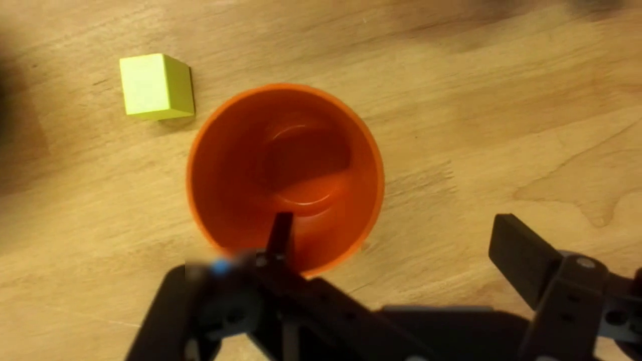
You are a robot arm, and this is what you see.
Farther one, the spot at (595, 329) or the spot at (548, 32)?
the spot at (548, 32)
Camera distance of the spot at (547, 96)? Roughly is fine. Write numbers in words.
nine inches
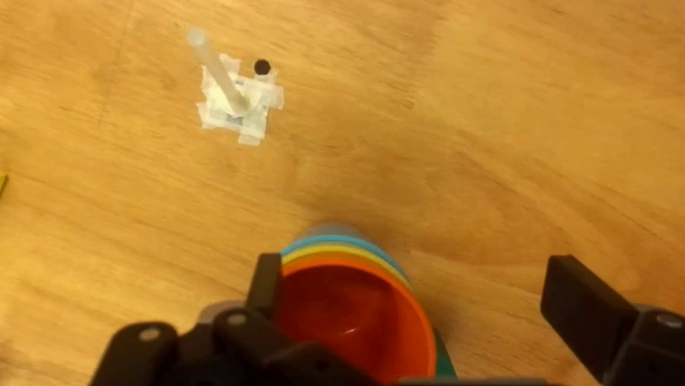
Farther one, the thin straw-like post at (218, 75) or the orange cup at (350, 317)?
the orange cup
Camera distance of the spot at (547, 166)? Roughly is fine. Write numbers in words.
twelve inches
